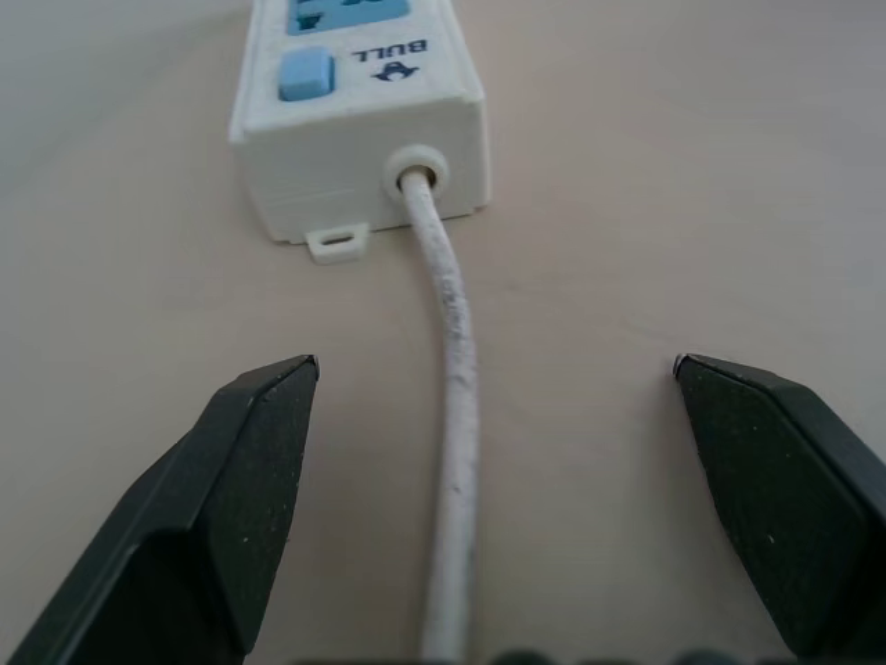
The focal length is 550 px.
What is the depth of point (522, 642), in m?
0.074
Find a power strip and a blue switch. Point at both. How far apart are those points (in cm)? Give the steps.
Power strip: pixel (362, 90), depth: about 10.7 cm
Blue switch: pixel (306, 68), depth: about 10.9 cm
Difference across the image: about 1.3 cm
Depth difference = 10.9 - 10.7 = 0.2 cm
Total distance = sqrt(difference across the image^2 + depth difference^2) = sqrt(1.3^2 + 0.2^2) = 1.3 cm
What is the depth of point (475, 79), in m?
0.108
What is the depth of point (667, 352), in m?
0.101
